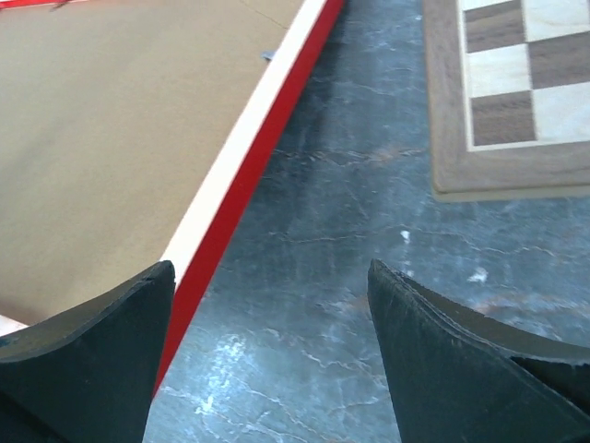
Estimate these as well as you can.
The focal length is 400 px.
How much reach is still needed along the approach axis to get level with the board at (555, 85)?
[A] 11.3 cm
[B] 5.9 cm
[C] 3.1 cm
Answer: [A] 11.3 cm
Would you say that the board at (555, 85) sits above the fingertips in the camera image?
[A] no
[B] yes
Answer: [B] yes
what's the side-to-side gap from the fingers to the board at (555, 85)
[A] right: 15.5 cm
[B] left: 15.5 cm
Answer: [A] right: 15.5 cm
